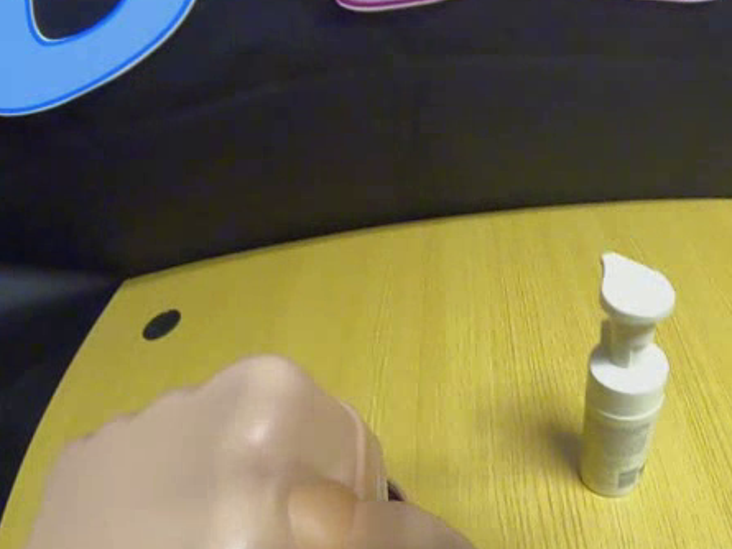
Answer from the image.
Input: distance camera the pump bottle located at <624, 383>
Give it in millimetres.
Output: Looks like 242 mm.
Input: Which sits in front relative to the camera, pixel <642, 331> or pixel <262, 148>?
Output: The nearer one is pixel <642, 331>.
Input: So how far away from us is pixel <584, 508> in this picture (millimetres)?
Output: Maybe 302 mm.
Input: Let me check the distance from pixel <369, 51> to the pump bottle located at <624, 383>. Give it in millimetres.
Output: That's roughly 424 mm.
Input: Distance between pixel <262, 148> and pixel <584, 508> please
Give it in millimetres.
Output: Roughly 504 mm.
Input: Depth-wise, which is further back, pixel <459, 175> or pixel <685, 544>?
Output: The more distant is pixel <459, 175>.
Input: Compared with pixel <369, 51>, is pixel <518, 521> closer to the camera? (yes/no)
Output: Yes
